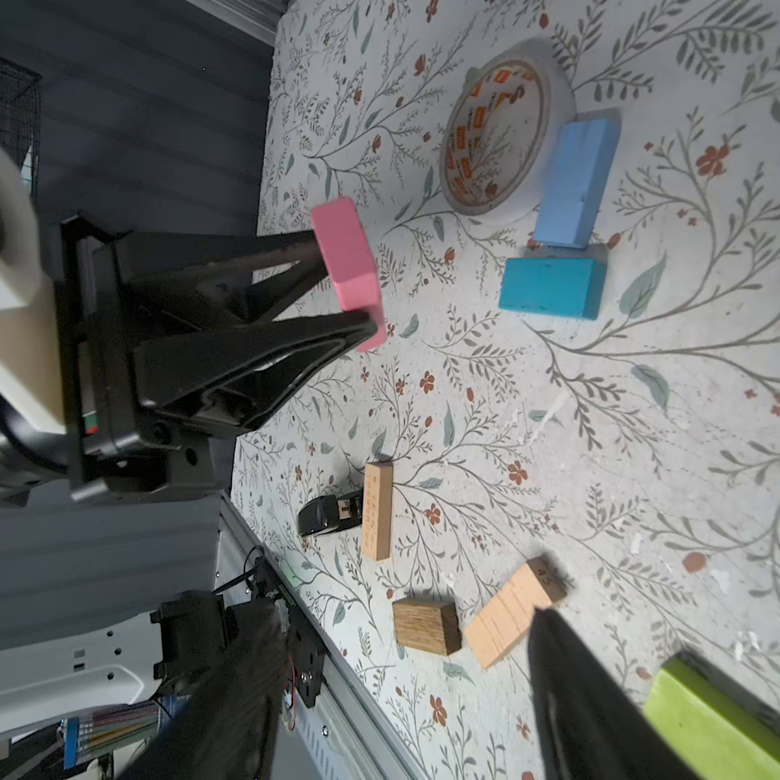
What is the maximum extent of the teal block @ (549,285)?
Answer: approx. 6 cm
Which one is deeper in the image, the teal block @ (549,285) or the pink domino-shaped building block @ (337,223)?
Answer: the teal block
